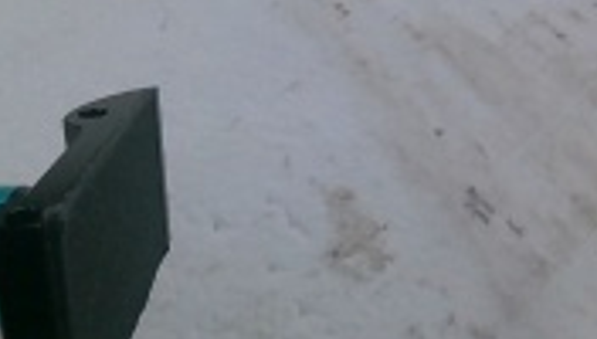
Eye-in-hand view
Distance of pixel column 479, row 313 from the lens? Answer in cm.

15.5 cm

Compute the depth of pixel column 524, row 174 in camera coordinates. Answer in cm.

17.6 cm

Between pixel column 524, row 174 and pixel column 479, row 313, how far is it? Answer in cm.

3.9 cm

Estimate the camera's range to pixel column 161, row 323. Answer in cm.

14.6 cm

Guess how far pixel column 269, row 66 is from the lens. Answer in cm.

18.4 cm

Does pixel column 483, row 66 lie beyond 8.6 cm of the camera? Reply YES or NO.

YES

